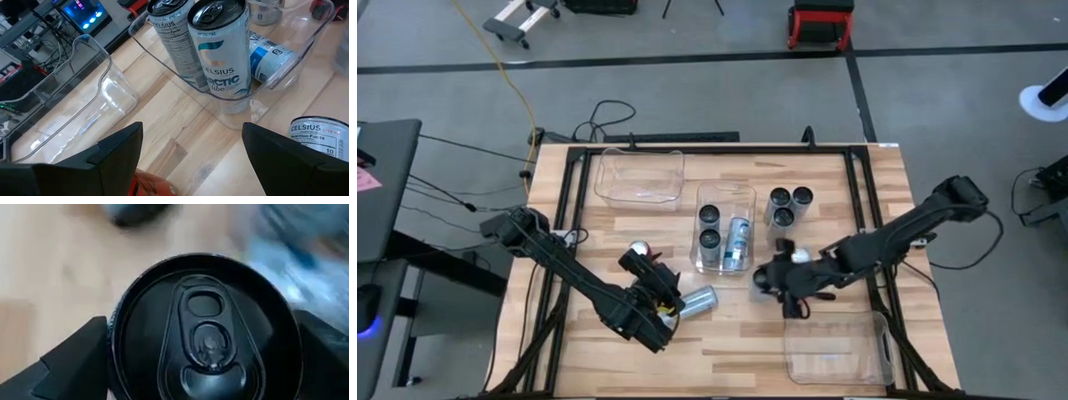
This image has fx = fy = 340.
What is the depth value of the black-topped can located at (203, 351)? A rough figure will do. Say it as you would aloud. ninety-six millimetres
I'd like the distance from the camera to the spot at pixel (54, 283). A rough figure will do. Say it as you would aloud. two hundred fifty-seven millimetres
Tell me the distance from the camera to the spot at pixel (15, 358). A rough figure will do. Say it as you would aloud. two hundred thirty-five millimetres
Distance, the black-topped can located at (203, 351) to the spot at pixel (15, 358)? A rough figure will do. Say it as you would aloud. one hundred eighty-five millimetres
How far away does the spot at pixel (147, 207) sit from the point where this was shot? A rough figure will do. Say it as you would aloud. two hundred fifty-six millimetres
